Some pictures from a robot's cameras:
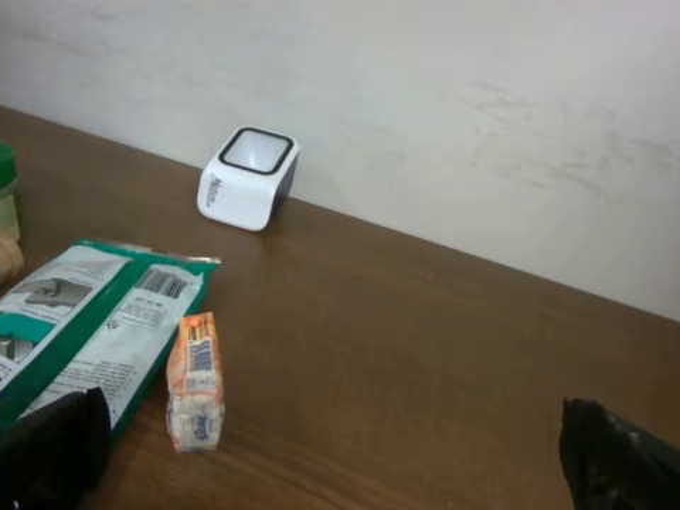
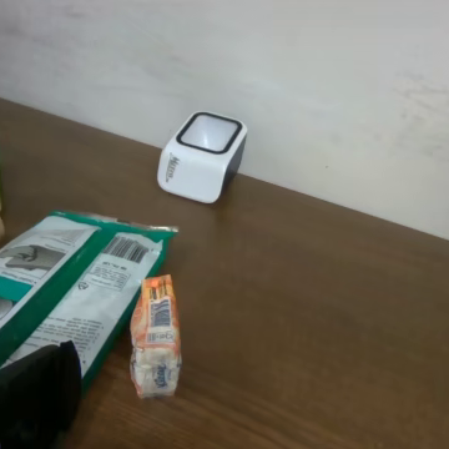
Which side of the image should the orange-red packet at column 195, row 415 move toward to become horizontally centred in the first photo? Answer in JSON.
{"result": "right"}
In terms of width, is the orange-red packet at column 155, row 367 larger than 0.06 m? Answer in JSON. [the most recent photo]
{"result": false}
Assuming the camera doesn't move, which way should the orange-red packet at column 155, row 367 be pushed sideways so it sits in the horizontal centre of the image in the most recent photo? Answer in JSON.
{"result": "right"}
